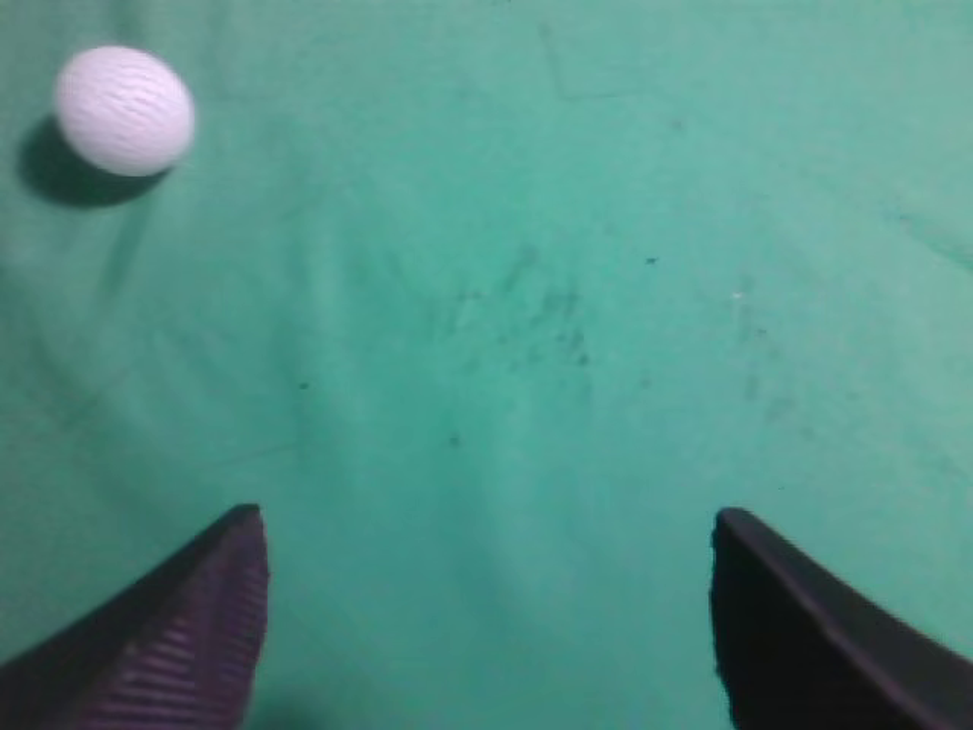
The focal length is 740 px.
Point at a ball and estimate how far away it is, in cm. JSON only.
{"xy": [123, 110], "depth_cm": 23.0}
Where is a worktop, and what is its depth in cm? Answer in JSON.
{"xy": [610, 306], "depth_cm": 26.1}
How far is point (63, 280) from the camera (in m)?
0.256
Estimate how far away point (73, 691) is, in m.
0.067
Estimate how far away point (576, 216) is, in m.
0.269
